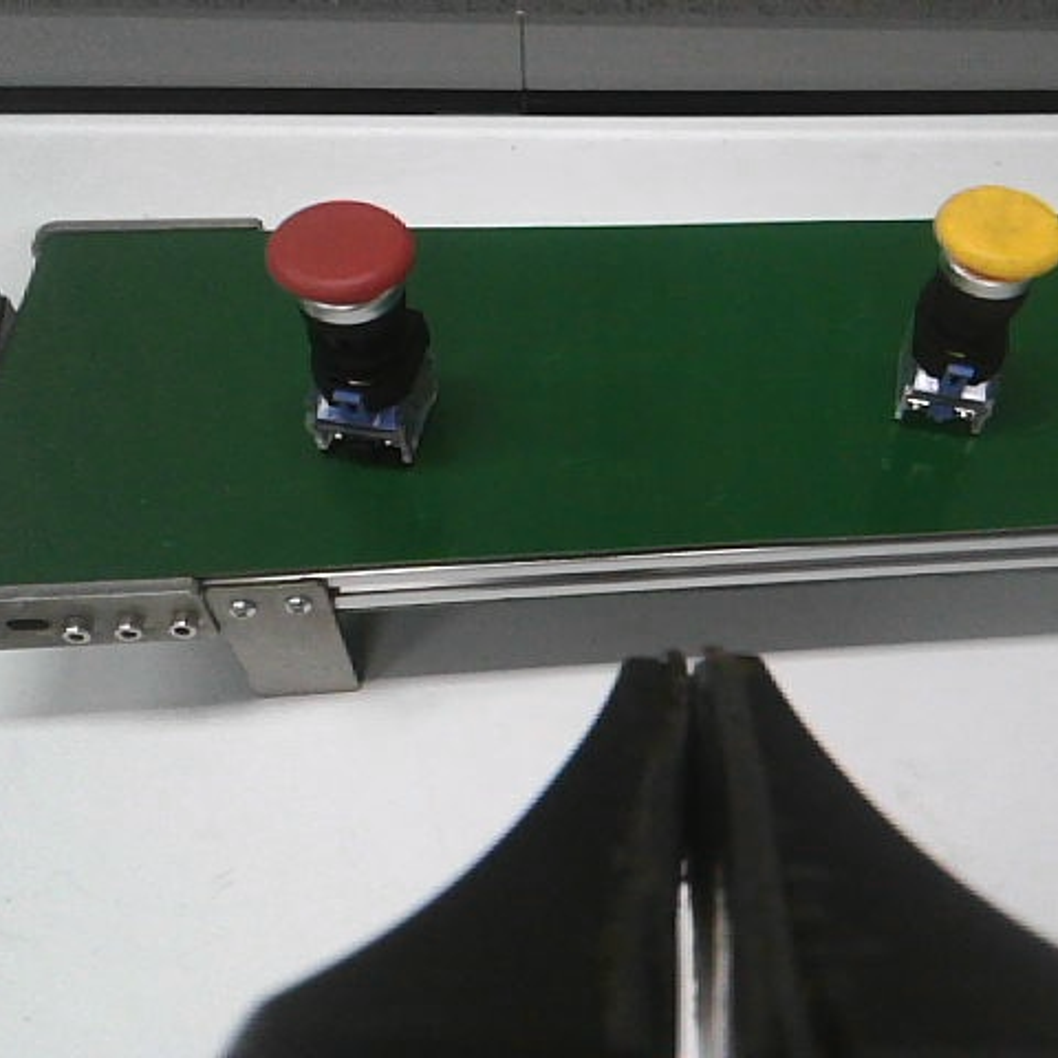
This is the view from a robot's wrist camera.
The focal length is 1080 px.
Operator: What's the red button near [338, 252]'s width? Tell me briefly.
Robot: For the red button near [338, 252], the width is 3.7 cm.
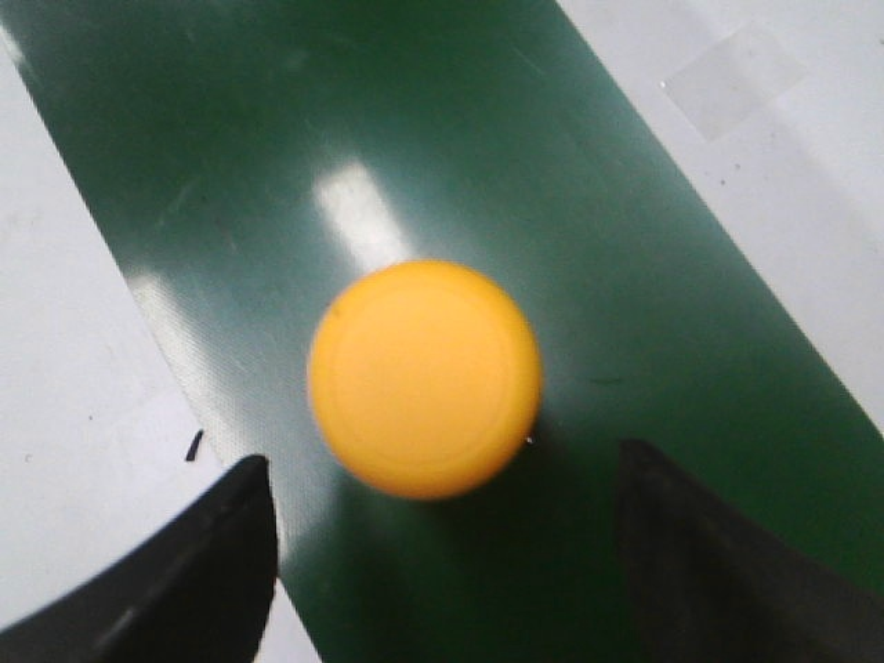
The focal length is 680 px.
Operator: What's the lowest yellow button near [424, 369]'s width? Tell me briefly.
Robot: For the lowest yellow button near [424, 369], the width is 2.4 cm.
